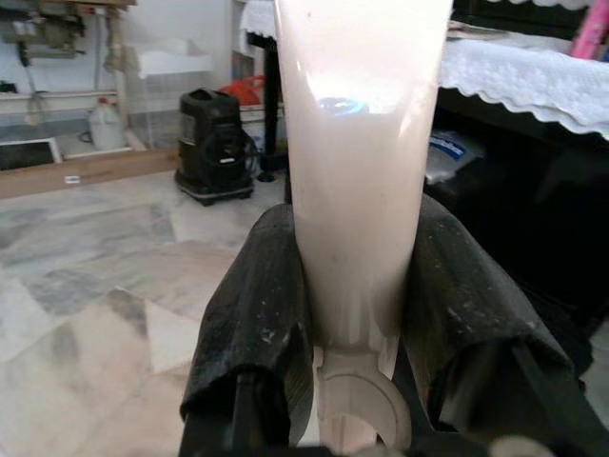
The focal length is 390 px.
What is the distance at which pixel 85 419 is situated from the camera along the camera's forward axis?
0.847 meters

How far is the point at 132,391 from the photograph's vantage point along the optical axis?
0.902 m

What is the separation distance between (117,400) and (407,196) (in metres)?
1.025

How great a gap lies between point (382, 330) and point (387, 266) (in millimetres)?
15

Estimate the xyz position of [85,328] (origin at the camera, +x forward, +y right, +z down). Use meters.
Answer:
(1.033, -0.600, 0.284)

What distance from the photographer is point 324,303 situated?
70 mm

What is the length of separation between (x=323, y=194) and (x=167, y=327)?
3.660 ft

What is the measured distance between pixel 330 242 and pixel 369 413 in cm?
3.5

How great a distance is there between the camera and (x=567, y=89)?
756 mm

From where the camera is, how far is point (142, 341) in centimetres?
101.9

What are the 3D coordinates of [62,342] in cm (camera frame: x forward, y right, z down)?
(99.3, -63.6, 30.8)

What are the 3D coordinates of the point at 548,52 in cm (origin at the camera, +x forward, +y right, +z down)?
(79.9, 50.3, -35.6)

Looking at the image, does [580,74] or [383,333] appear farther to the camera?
[580,74]

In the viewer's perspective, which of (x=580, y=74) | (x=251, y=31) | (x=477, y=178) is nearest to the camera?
(x=580, y=74)

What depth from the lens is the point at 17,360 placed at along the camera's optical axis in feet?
3.081

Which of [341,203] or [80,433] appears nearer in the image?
[341,203]

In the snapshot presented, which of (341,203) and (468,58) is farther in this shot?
(468,58)

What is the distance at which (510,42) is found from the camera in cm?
88.8

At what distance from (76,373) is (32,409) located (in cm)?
10.3

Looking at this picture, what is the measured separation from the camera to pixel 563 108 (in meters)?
0.764

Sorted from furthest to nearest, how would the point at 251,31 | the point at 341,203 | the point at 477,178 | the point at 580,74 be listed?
the point at 251,31
the point at 477,178
the point at 580,74
the point at 341,203

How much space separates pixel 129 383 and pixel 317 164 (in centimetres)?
103.6

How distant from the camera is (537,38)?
94.3cm
